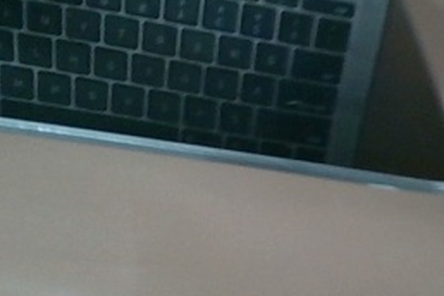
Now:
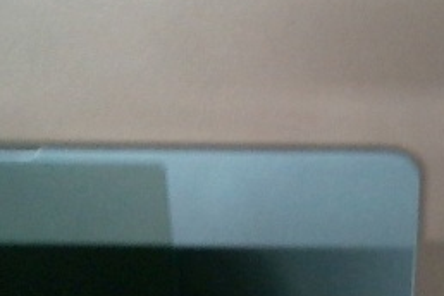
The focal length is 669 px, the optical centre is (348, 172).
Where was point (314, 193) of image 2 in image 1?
out of view
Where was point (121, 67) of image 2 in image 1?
out of view
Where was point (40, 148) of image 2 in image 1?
out of view
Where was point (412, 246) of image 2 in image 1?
out of view
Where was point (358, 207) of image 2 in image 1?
out of view
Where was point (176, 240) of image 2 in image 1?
out of view
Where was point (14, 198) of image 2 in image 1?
out of view
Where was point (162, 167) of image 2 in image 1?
out of view
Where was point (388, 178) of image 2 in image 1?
out of view
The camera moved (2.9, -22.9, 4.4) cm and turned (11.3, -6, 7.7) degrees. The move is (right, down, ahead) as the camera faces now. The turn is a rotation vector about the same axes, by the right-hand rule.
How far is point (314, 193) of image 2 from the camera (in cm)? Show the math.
Same point in image 1: out of view, so can't triangulate
Depth by eye ≈ 22.3 cm
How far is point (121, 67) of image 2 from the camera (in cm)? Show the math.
Same point in image 1: out of view, so can't triangulate
Depth by eye ≈ 21.5 cm
